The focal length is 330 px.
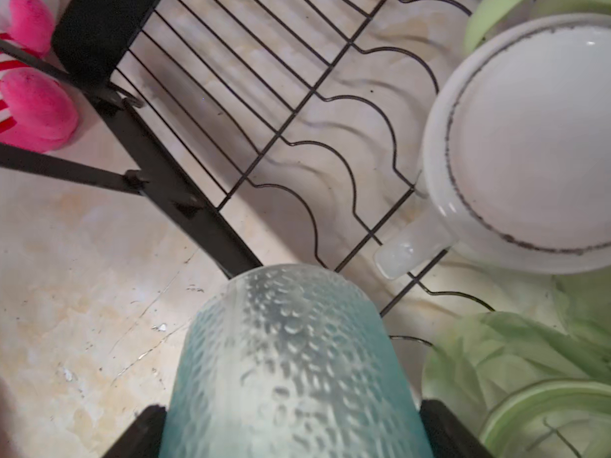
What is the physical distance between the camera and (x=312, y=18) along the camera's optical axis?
0.233m

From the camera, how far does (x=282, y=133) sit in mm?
235

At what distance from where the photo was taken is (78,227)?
30.7 cm

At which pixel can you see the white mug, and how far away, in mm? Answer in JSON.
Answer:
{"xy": [569, 137], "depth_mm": 118}

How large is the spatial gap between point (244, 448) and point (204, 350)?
2.7 cm

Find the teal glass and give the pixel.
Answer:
[295,405]

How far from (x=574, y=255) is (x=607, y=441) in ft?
0.180

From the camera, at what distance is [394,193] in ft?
0.698

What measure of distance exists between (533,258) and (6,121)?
37.1 centimetres

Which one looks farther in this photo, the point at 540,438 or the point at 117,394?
the point at 117,394

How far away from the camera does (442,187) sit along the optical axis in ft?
0.421

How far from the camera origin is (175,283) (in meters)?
0.275

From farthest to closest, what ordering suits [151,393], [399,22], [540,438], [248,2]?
[151,393]
[248,2]
[399,22]
[540,438]

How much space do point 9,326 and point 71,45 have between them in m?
0.268

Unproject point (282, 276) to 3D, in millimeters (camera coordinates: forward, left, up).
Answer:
(94, 7, -13)

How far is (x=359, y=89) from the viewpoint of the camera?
0.221 metres

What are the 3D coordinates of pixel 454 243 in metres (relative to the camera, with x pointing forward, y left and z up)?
(0.141, -0.061, -0.006)

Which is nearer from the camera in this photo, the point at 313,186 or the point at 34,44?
the point at 313,186

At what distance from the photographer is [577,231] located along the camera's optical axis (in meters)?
0.117
